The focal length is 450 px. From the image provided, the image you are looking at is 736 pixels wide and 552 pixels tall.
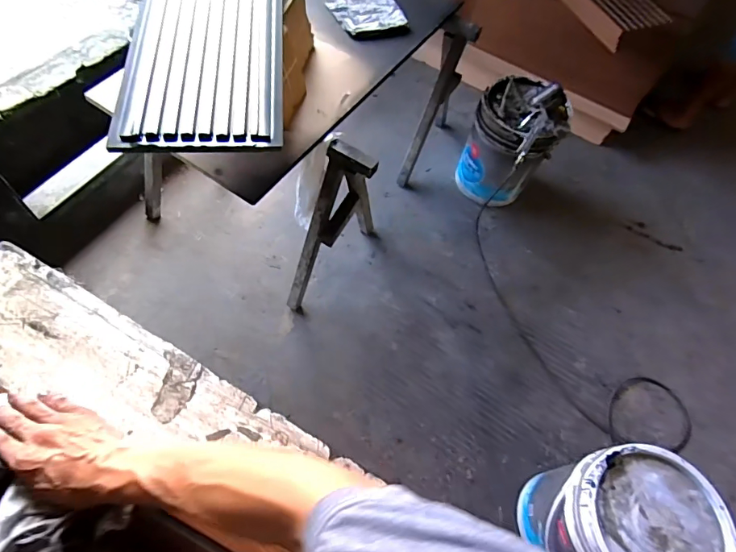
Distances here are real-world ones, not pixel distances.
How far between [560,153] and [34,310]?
1890mm

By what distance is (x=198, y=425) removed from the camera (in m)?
0.508

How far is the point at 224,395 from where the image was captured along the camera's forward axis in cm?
52.8

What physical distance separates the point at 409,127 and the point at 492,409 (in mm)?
1179

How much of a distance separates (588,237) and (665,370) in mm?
563

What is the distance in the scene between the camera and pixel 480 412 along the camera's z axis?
1.405 m

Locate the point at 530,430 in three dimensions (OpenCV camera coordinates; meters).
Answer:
(0.490, 0.472, 1.407)

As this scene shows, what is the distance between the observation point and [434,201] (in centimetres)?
184.3

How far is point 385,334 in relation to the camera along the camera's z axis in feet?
4.922

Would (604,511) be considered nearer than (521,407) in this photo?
Yes

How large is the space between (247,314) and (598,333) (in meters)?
1.213

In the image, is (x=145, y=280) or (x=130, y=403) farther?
(x=145, y=280)

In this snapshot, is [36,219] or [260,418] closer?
[260,418]

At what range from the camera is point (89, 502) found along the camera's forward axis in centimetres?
40.7

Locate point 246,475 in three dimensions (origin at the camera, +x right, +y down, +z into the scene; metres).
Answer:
(-0.091, 0.149, 0.330)

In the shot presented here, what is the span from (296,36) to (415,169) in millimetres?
837

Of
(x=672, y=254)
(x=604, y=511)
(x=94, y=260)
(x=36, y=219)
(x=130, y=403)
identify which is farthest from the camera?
(x=672, y=254)

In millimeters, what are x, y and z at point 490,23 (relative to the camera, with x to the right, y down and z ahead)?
(511, -1063, 1943)

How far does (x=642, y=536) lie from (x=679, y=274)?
1195 mm

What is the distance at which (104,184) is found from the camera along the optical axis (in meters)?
1.449

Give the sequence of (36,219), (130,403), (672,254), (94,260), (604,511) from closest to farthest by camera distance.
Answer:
(130,403) < (604,511) < (36,219) < (94,260) < (672,254)

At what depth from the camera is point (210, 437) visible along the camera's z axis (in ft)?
1.656

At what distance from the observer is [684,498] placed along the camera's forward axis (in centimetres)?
102.5
